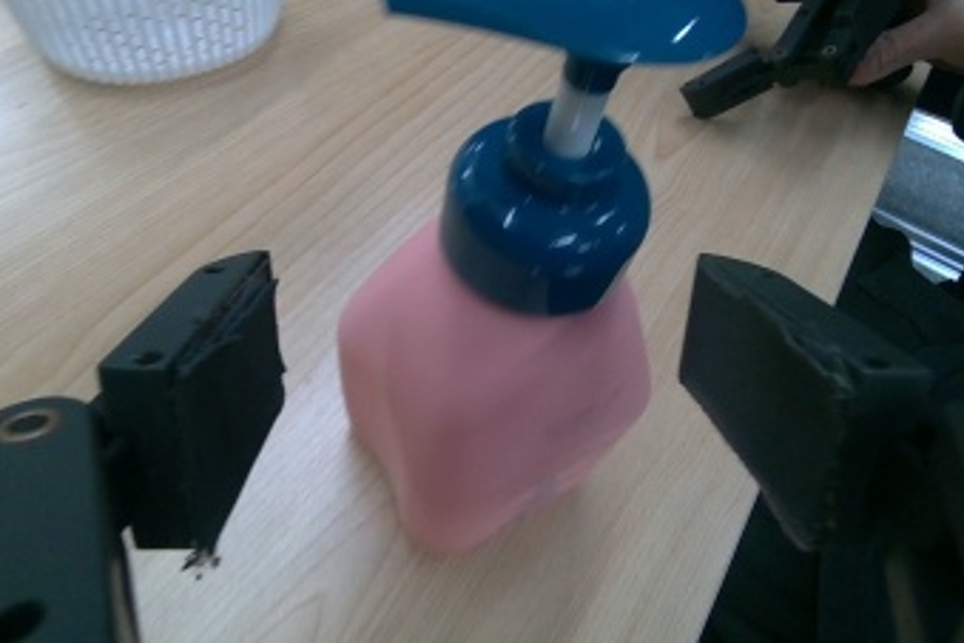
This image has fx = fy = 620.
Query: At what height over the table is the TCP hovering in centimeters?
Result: Roughly 11.5 centimetres
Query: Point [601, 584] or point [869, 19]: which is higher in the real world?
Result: Point [869, 19]
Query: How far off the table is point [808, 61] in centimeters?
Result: Roughly 4.8 centimetres
